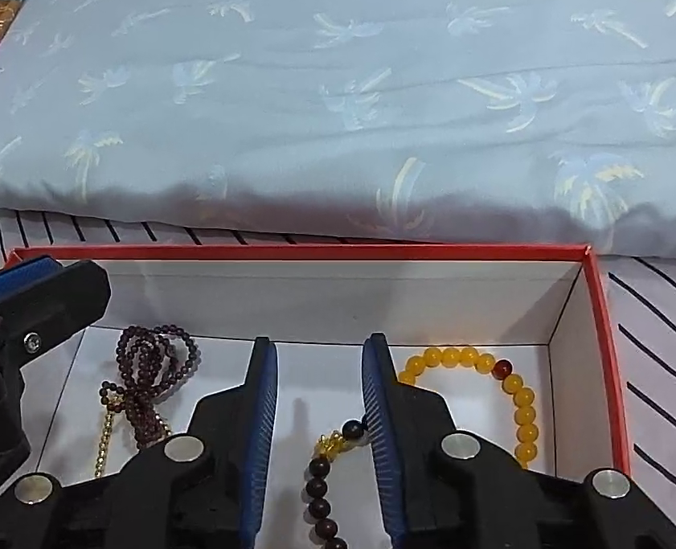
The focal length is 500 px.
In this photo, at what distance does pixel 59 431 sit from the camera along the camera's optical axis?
0.203 meters

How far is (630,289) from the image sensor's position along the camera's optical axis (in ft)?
0.645

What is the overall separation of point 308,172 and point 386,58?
97mm

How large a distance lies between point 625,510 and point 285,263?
129 mm

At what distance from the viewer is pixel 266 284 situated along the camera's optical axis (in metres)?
0.178

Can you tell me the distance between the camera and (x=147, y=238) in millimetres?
261

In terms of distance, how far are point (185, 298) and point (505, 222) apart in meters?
0.134

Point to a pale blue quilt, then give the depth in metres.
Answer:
(436, 37), 0.270 metres

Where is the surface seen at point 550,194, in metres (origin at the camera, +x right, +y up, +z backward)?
(0.088, 0.032, -0.192)

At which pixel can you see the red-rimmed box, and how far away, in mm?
[600,338], 131 mm

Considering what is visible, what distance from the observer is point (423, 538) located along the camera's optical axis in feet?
0.225

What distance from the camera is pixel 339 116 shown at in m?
0.241

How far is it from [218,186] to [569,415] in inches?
7.04

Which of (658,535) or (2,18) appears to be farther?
(2,18)

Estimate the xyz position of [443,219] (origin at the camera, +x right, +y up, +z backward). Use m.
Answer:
(0.044, 0.023, -0.204)

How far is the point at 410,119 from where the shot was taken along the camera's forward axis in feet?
0.760

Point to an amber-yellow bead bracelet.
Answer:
(516, 399)

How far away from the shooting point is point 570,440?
15.2 centimetres

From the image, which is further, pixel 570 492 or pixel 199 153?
pixel 199 153

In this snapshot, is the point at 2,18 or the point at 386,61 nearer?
the point at 386,61
